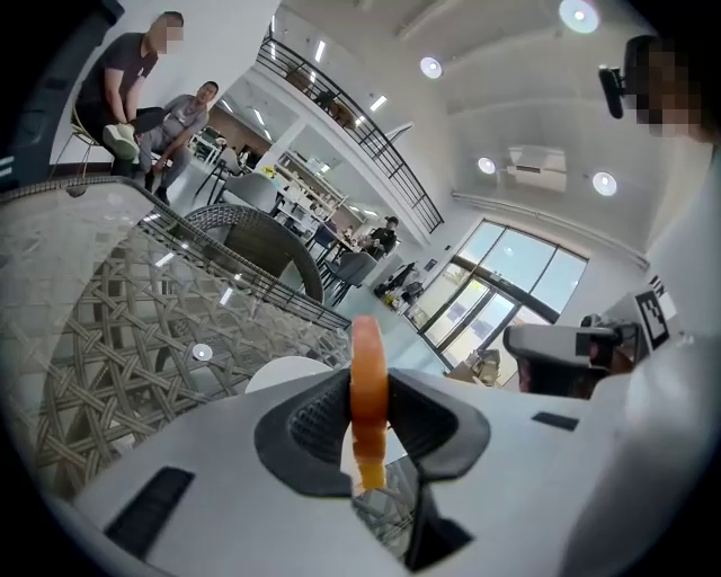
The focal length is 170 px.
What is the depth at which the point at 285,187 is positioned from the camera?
3647 mm

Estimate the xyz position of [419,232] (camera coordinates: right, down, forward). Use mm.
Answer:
(1926, -1879, 5472)

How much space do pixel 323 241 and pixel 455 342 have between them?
400.2 centimetres

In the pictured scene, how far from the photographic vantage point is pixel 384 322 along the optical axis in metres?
3.754

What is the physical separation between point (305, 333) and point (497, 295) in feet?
16.339

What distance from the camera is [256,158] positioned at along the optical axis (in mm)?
5497

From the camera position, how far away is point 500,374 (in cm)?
290.1

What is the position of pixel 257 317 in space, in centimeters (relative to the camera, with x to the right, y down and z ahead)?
(-16.5, 4.6, 23.9)

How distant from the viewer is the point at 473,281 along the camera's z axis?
438.3cm

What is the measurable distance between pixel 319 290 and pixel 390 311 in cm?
430.5

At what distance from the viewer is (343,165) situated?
13.558 feet

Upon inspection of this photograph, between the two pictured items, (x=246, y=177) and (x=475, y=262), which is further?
(x=475, y=262)

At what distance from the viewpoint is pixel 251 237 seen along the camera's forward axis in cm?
57.5

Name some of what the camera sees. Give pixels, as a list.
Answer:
- slice (367, 372)
- plate (288, 372)

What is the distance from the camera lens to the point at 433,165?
4.641 metres

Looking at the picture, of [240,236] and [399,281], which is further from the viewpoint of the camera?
[399,281]

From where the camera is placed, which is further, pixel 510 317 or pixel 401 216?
pixel 401 216

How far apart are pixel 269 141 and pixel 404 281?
7842 millimetres
